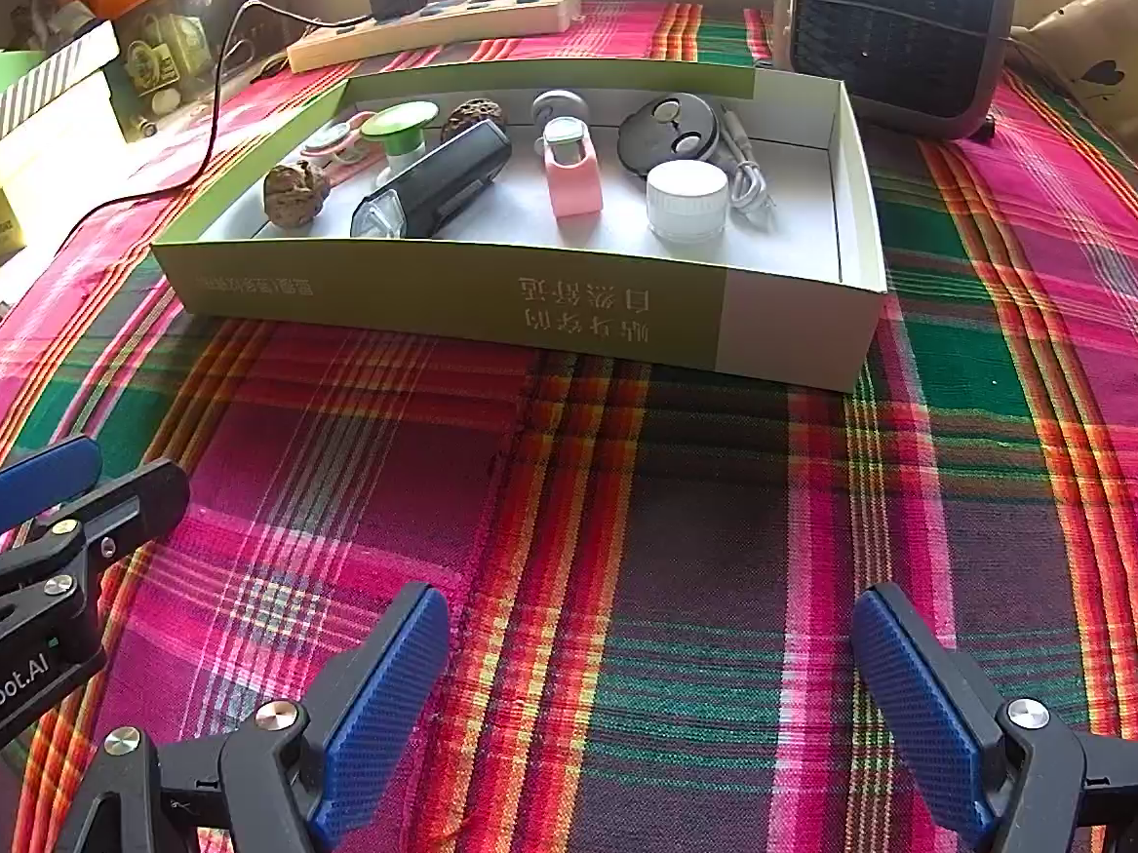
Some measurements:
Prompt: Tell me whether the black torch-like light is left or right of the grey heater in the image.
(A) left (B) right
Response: A

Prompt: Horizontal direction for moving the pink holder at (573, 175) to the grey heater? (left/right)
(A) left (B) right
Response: B

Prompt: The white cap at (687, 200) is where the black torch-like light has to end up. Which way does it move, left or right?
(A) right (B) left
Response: A

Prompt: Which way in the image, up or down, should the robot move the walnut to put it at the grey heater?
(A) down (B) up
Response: B

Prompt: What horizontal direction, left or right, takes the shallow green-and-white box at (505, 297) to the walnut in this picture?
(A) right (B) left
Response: B

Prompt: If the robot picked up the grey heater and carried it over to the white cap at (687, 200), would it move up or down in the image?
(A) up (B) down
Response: B

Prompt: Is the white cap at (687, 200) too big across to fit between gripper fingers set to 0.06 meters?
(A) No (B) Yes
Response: A

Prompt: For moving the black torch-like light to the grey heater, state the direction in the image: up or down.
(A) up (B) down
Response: A

